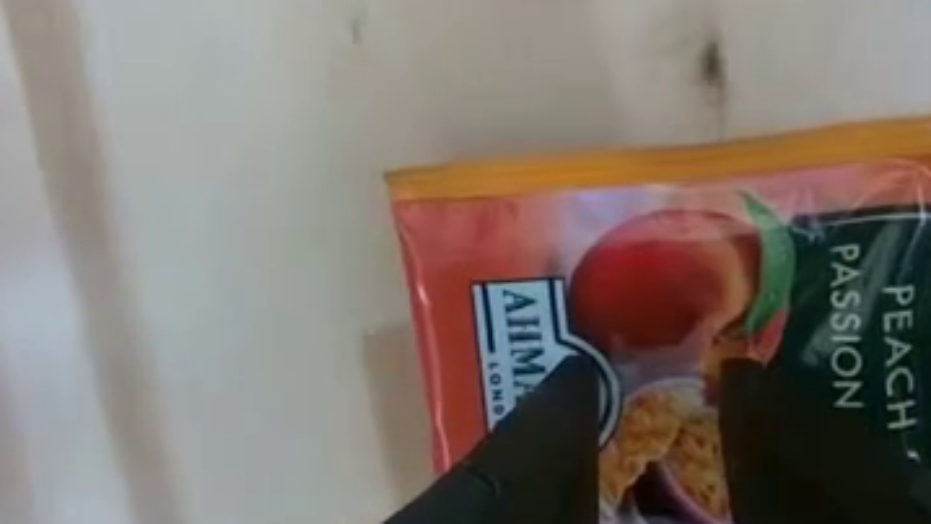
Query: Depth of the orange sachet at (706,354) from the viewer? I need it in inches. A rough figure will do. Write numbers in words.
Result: Four inches.
